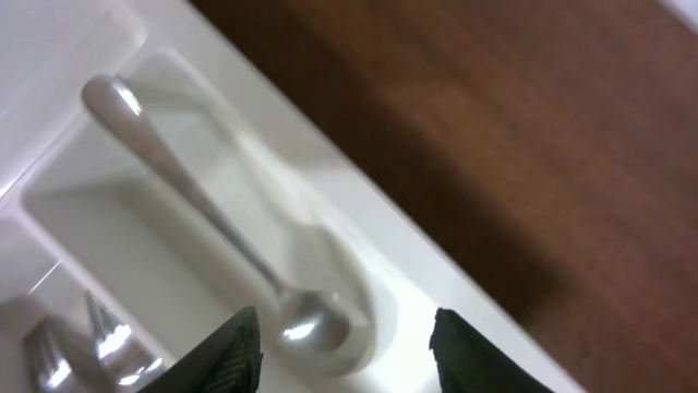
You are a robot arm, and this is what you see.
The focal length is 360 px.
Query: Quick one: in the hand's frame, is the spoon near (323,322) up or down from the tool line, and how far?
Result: Down by 7.5 centimetres
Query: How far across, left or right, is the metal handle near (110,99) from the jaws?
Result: Left by 10.8 centimetres
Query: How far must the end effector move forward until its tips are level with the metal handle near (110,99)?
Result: 9.2 centimetres
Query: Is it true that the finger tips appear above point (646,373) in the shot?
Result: Yes
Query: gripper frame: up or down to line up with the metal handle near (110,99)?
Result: Up
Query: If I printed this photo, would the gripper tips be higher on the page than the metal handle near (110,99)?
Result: No
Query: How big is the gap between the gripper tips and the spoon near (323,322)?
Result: 10.9 centimetres
